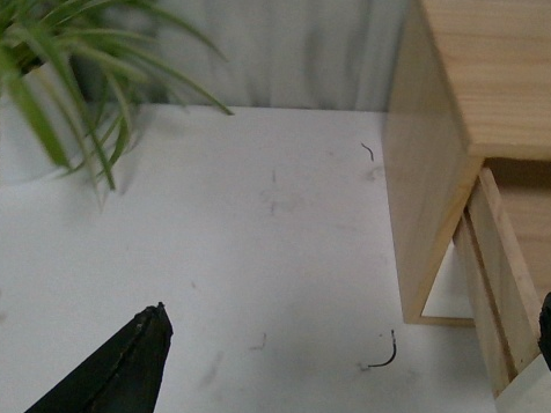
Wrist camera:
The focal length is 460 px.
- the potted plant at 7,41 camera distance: 40.2 cm
